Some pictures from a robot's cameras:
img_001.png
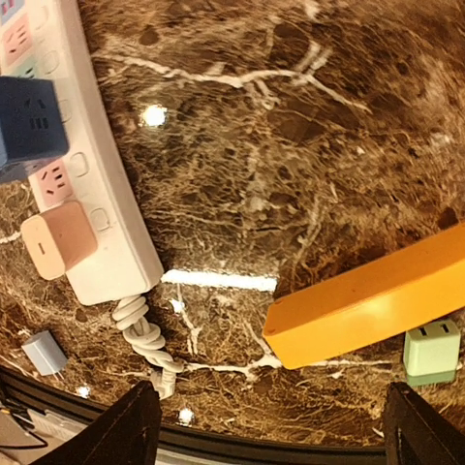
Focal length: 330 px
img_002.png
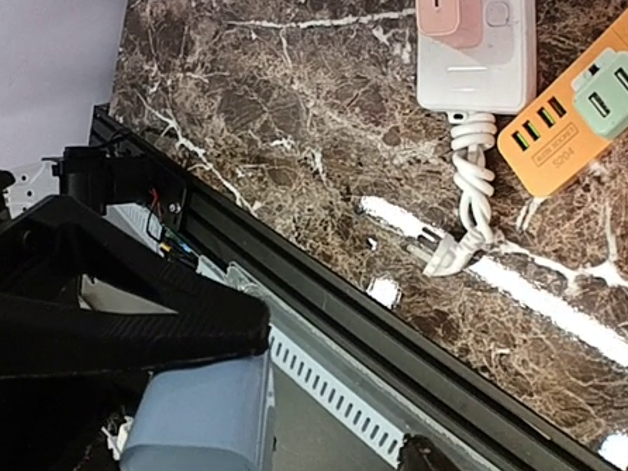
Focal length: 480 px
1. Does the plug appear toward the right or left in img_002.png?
right
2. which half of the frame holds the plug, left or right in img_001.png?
left
